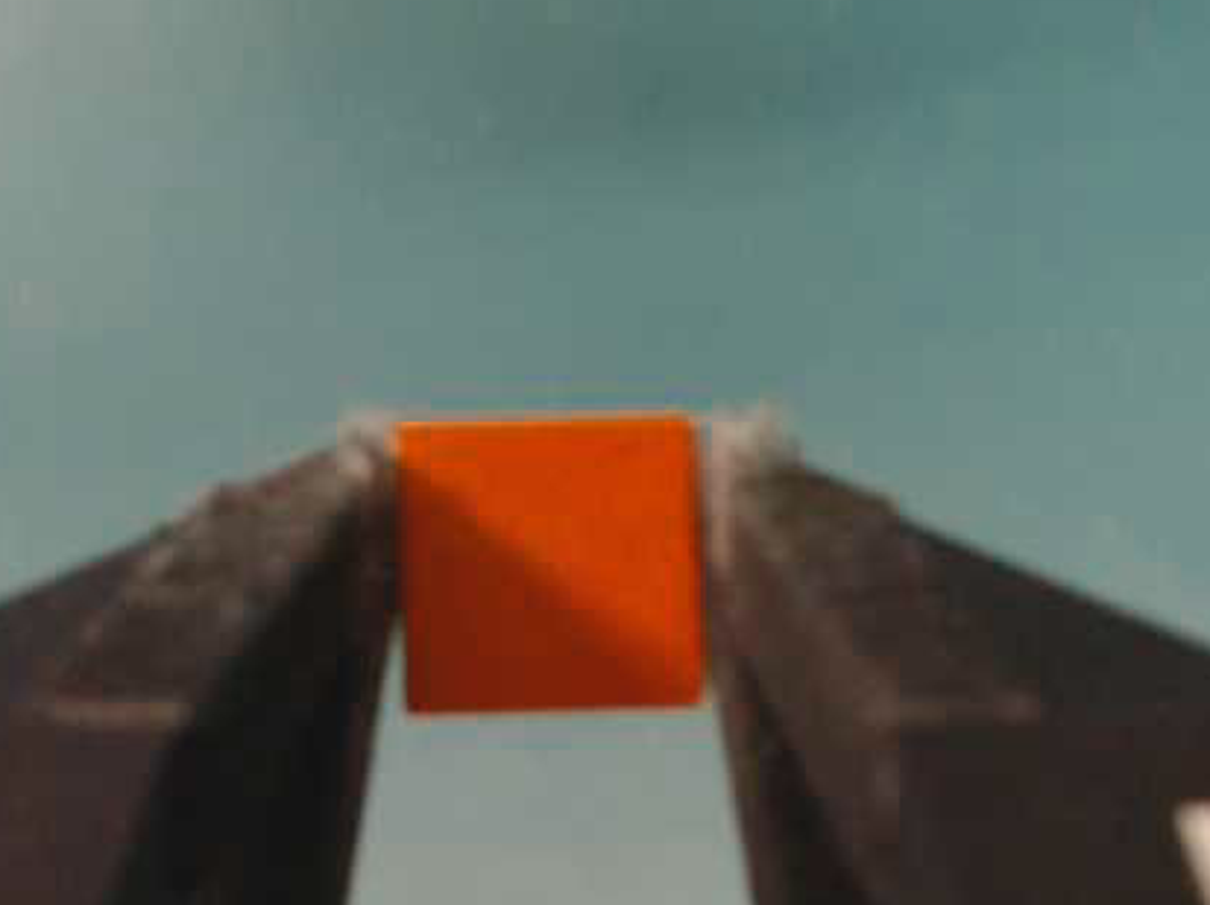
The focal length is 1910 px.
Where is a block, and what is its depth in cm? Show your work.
Location: (549, 560)
Opposite edges: (402, 571), (700, 559)
Size in pixels = sqrt((700 - 402)^2 + (571 - 559)^2) = 298 px
Real size: about 2.4 cm
Depth = focal length * real size / size in pixels = 1910 * 2.4 / 298 = 15.4 cm
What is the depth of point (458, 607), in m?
0.154
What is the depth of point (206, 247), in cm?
32.0
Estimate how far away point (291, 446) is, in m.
0.317
